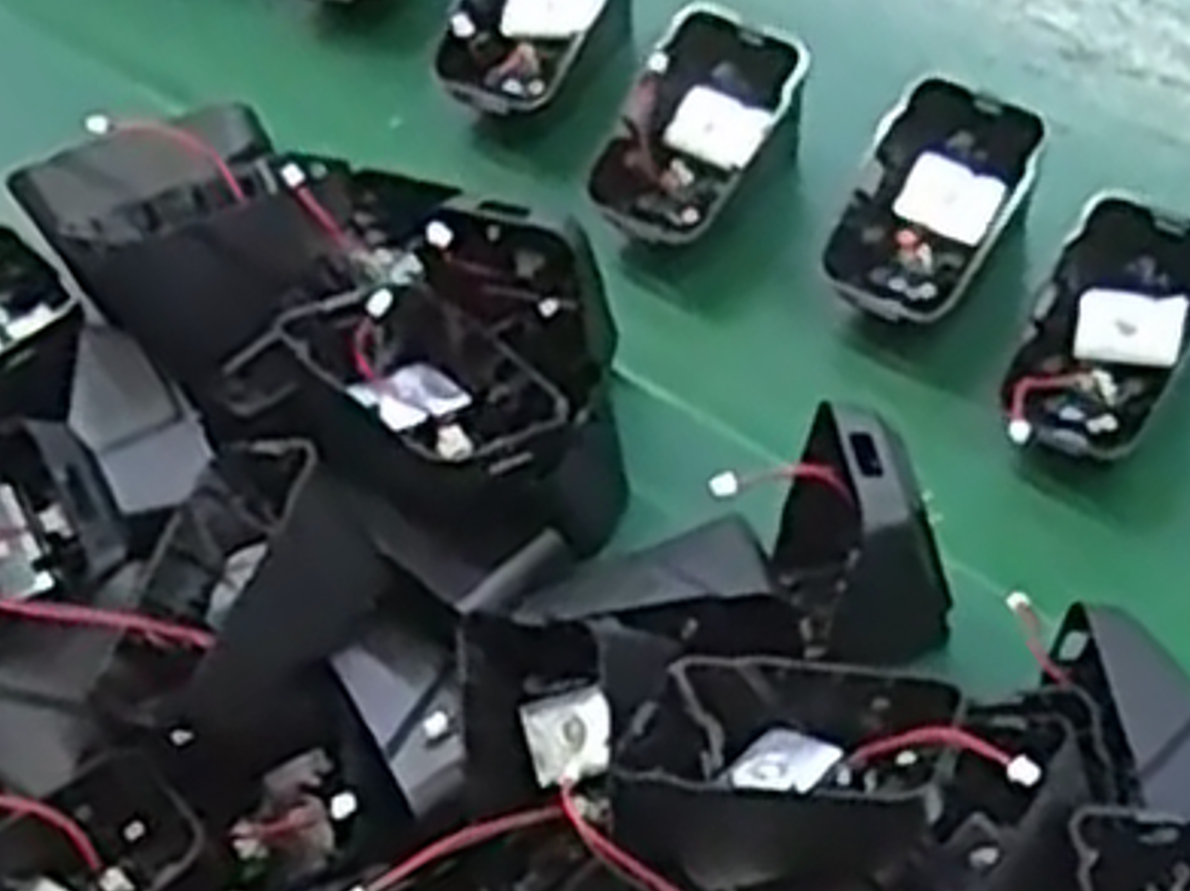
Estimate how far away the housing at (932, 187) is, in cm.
53.2
